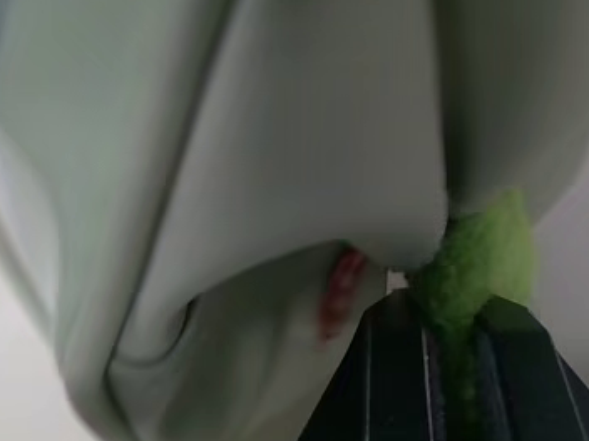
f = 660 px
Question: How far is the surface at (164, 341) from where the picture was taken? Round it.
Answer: 8 cm

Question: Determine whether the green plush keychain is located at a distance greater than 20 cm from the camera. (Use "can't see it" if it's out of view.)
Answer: No

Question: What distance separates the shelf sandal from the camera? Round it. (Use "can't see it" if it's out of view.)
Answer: can't see it

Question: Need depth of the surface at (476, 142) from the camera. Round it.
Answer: 8 cm

